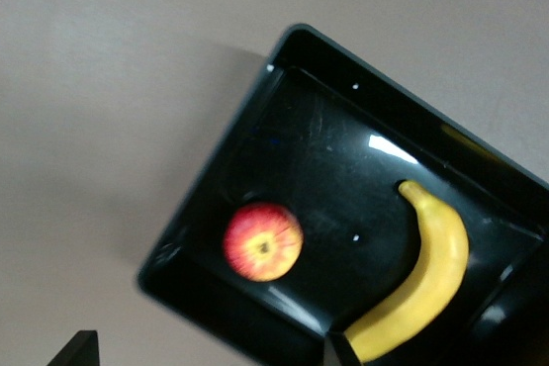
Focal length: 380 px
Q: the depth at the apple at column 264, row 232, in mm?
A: around 331 mm
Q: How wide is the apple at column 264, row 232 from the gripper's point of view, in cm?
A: around 6.6 cm
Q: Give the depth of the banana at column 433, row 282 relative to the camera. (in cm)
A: around 34.8 cm
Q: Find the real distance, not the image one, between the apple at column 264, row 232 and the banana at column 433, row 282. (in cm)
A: around 16.4 cm
